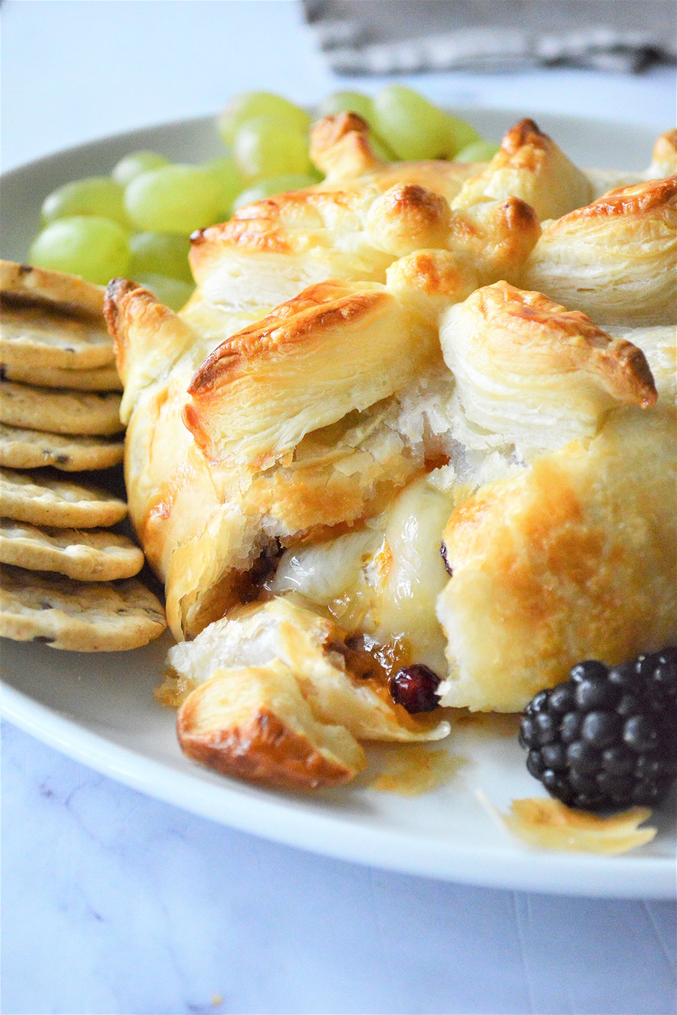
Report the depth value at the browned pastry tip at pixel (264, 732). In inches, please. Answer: 9.0 in
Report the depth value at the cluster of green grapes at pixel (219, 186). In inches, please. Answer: 14.9 in
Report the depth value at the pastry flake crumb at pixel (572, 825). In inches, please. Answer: 8.8 in
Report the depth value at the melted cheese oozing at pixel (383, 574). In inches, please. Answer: 10.2 in
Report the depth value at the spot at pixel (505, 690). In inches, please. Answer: 9.6 in
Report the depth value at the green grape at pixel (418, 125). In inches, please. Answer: 15.4 in
